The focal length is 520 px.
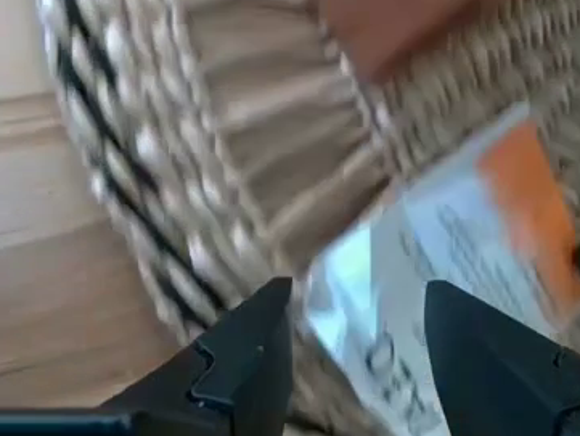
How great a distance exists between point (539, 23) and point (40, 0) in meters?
0.13

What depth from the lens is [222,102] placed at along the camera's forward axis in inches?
4.61

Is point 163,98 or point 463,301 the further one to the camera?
point 163,98

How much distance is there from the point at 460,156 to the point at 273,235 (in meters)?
0.05

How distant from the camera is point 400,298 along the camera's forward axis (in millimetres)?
117

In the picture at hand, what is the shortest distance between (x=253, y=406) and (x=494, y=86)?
11.2cm

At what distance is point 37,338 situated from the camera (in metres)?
0.11

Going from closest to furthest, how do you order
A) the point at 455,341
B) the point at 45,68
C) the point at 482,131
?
the point at 455,341, the point at 45,68, the point at 482,131

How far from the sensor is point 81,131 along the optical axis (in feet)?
0.38

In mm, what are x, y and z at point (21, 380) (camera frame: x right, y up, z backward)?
(-56, -34, -112)

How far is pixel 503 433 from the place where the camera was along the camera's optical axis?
0.233 feet

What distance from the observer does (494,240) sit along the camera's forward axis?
12.3 centimetres

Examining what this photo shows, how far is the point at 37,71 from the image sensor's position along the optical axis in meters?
0.11

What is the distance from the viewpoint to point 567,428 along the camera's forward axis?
56 millimetres

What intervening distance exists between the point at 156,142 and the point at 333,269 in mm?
47

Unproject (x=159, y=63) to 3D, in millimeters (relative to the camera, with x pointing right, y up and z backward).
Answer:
(-29, 34, -117)

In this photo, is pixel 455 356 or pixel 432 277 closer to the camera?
pixel 455 356

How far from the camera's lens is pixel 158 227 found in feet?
0.38

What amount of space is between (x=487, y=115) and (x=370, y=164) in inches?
1.51

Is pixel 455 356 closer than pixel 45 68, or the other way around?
pixel 455 356

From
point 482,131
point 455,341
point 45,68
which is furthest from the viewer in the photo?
point 482,131

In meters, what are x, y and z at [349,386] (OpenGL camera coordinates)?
(0.014, -0.041, -0.125)

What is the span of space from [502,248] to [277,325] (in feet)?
0.23
